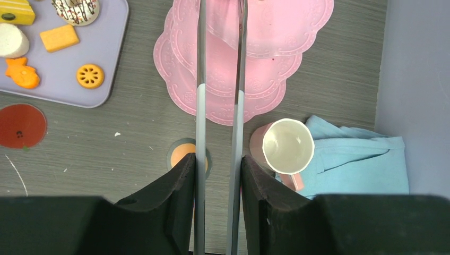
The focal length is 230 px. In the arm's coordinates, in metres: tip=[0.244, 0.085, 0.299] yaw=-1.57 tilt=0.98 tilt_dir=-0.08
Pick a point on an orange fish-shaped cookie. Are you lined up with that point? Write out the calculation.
Orange fish-shaped cookie: at (22, 74)
Going straight down, the gripper lands at: (200, 155)
Offset right in the image: about -0.299 m
Offset up in the image: about 0.133 m
Image right, in the arm's axes = (cos(yaw), sin(yaw)) = (cos(-1.57), sin(-1.57)) = (0.001, -1.000)
Image up, in the arm's axes = (-sin(yaw), cos(yaw)) = (1.000, 0.001)
Move = offset right * image right + offset up * image up = -0.299 * (0.001, -1.000) + 0.133 * (1.000, 0.001) = (0.133, 0.299) m
Goal = tip + move = (0.244, 0.085) + (0.133, 0.299) = (0.377, 0.384) m
Distance to move = sqrt(0.133^2 + 0.299^2) = 0.327 m
Lined up (within 0.02 m)? 0.327 >= 0.02, so no
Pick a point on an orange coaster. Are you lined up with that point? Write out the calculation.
Orange coaster: at (22, 119)
Going straight down, the gripper lands at: (200, 155)
Offset right in the image: about -0.308 m
Offset up in the image: about 0.060 m
Image right, in the arm's axes = (cos(yaw), sin(yaw)) = (cos(-1.57), sin(-1.57)) = (0.001, -1.000)
Image up, in the arm's axes = (-sin(yaw), cos(yaw)) = (1.000, 0.001)
Move = offset right * image right + offset up * image up = -0.308 * (0.001, -1.000) + 0.060 * (1.000, 0.001) = (0.060, 0.308) m
Goal = tip + move = (0.244, 0.085) + (0.060, 0.308) = (0.304, 0.393) m
Distance to move = sqrt(0.060^2 + 0.308^2) = 0.314 m
Lined up (within 0.02 m)? 0.314 >= 0.02, so no
